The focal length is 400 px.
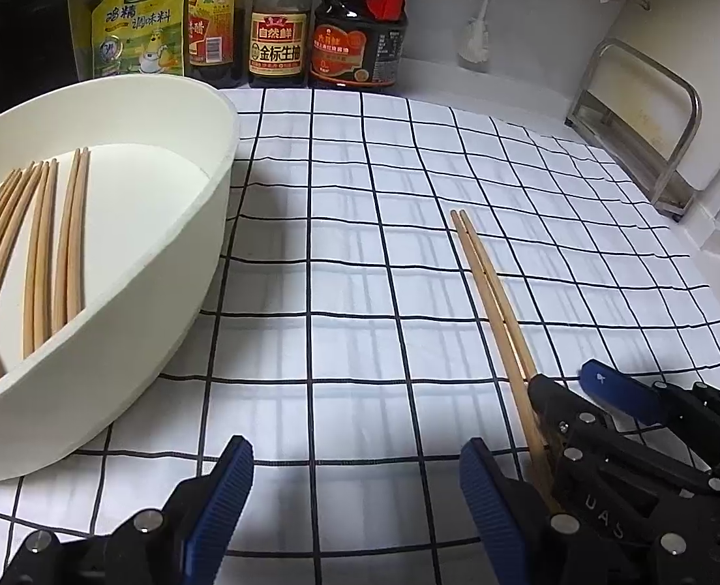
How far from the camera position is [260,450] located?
152 mm

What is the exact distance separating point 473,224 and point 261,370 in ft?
0.608

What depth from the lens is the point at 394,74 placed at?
39.7cm

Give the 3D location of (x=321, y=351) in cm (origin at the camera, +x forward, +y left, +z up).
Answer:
(18.9, 1.9, -2.8)

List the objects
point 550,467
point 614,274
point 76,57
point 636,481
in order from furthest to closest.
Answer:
point 76,57 → point 614,274 → point 550,467 → point 636,481

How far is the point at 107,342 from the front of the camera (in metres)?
0.104

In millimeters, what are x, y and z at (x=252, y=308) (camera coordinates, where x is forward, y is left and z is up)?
(201, 55, -8)

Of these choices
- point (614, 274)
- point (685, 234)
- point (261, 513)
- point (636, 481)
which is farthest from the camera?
point (685, 234)

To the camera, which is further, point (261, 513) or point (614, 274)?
point (614, 274)

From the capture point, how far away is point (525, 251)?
0.886ft

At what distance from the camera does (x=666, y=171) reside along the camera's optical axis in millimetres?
337

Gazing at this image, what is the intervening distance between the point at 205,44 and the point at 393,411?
1.365 ft

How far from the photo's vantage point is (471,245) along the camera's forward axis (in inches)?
10.16

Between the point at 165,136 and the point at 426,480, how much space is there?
0.884ft

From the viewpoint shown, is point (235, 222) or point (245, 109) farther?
point (245, 109)

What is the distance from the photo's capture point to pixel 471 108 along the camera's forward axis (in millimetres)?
465

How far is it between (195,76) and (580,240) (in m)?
0.434

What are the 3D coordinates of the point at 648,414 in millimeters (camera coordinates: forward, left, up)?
(151, -141, -54)

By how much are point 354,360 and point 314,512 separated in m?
0.075

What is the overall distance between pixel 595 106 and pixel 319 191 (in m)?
0.501

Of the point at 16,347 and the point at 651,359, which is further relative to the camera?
the point at 651,359

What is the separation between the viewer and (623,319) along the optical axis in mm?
242

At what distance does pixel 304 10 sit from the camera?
0.345 meters
